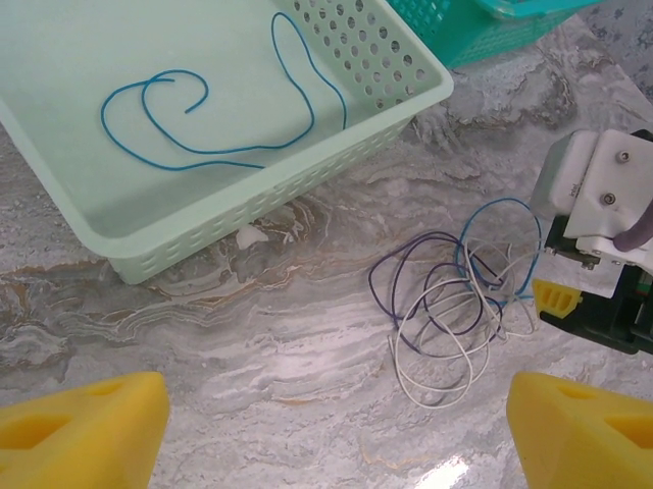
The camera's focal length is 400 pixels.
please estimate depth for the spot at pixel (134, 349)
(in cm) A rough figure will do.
23 centimeters
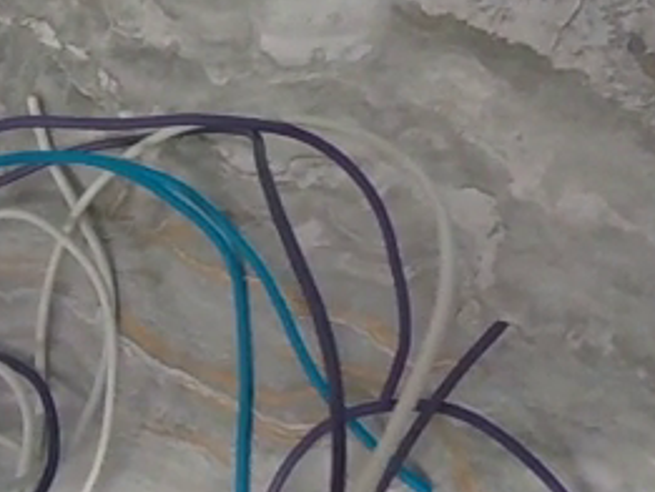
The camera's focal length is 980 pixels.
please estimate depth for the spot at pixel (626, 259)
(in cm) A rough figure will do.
15 centimeters
